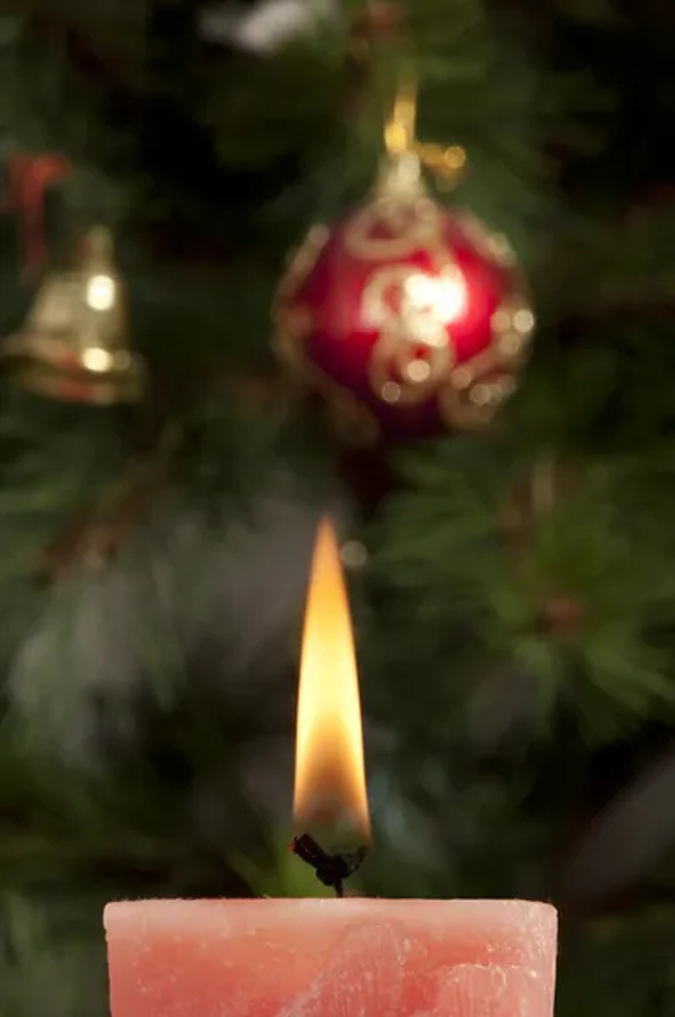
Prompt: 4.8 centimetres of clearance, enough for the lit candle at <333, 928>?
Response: No.

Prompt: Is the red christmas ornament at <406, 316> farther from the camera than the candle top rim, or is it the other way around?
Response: red christmas ornament

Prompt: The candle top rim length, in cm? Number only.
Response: 6.1

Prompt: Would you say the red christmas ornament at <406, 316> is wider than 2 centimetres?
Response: Yes.

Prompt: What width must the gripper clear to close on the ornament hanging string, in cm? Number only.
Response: 1.7

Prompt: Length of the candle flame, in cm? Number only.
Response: 4.5

